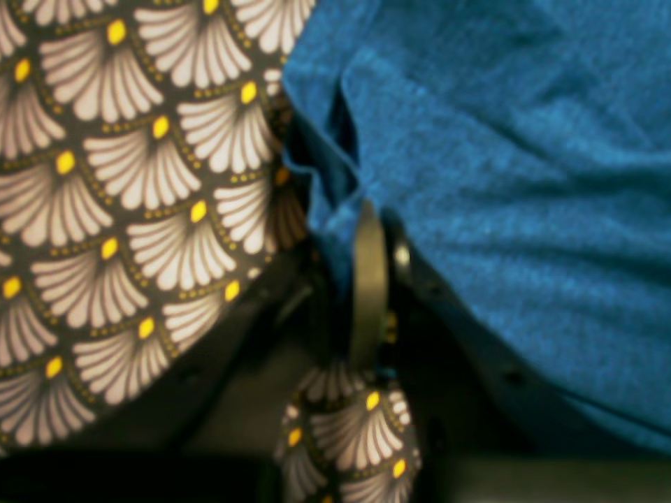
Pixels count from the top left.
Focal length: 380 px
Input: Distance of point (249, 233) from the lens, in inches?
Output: 4.7 in
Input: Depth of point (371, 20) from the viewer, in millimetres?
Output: 115 mm
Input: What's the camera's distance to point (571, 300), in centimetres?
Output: 12.4 cm
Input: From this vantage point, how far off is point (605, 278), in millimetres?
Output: 123 mm
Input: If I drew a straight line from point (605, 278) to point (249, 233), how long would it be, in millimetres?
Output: 119 mm
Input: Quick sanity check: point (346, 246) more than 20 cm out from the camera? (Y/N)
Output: N
